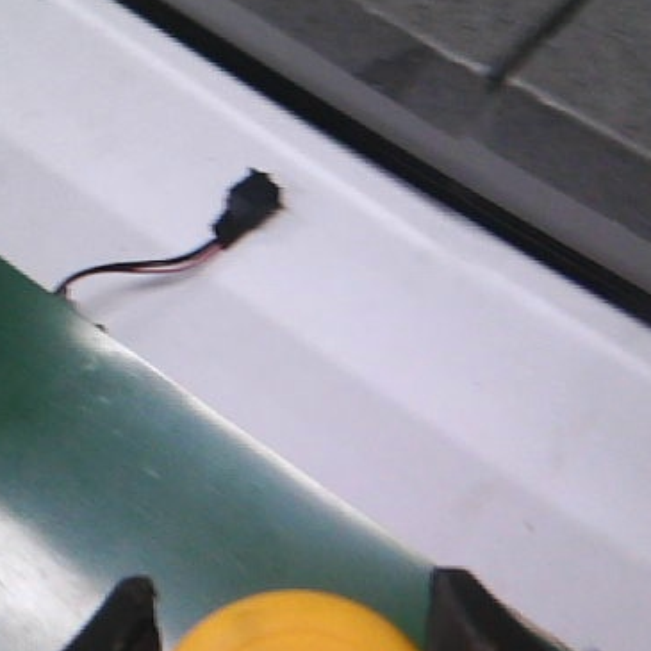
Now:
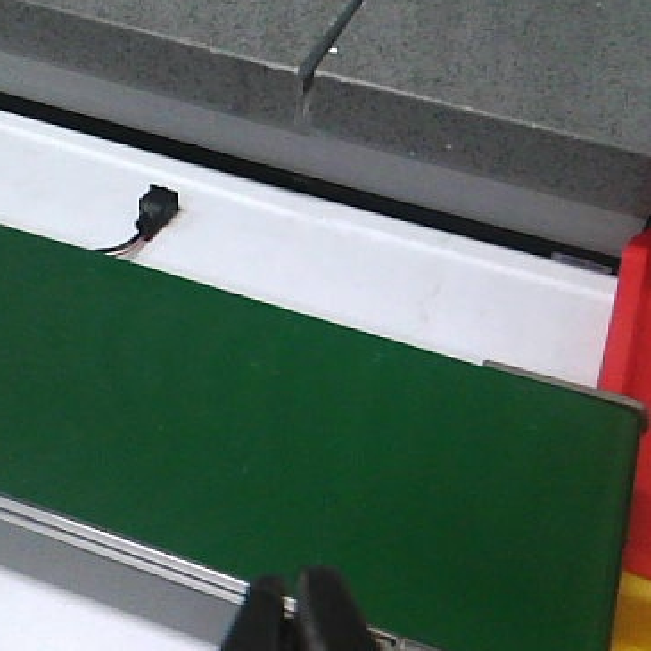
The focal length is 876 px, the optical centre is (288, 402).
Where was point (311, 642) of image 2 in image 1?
on the gripper
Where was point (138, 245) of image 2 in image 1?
[208, 256]
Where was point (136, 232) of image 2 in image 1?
[210, 238]
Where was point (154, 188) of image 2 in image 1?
[253, 174]
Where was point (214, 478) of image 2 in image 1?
out of view
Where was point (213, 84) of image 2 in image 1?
[361, 53]
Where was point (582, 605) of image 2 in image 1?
out of view
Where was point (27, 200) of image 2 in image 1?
[98, 149]
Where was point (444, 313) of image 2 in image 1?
[596, 460]
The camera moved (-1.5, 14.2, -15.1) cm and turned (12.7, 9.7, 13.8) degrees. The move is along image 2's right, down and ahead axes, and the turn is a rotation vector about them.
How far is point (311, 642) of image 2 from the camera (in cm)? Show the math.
Same point in image 1: it moves with the camera, so can't triangulate
Depth by eye ≈ 9.4 cm
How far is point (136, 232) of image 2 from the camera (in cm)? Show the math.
Same point in image 1: (210, 238)
Lens distortion: small
Without the rotation = (210, 238) rotated by (-12.7, -9.7, -13.8) degrees = (45, 472)
Disparity in y = 472 - 232 = 240 px
Pixels from centre = 472 - 402 = 70 px
Depth = (focal length × move down - pixels from centre × move ahead) / disparity = (876 × 14.2 - 70 × (-15.1)) / 240 = (12439.2 - (-1057)) / 240 = 13496.2 / 240 = 56.2 cm
